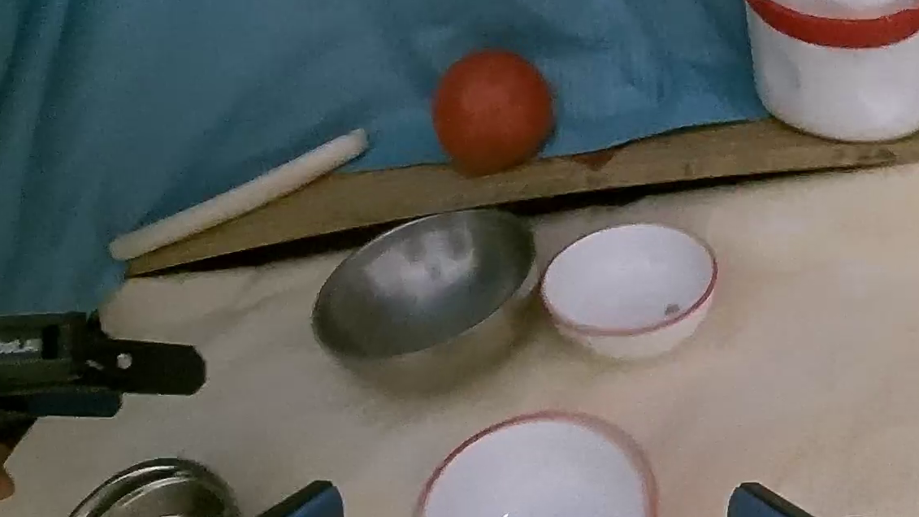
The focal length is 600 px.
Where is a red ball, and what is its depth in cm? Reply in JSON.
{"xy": [492, 111], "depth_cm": 30.9}
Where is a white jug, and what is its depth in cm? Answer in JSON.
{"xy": [842, 30], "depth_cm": 21.3}
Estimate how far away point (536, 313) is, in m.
0.334
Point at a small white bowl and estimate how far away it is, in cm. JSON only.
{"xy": [630, 290], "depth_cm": 32.0}
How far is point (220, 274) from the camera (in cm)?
43.4
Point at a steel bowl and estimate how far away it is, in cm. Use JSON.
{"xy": [427, 286], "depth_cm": 34.0}
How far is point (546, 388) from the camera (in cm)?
29.6
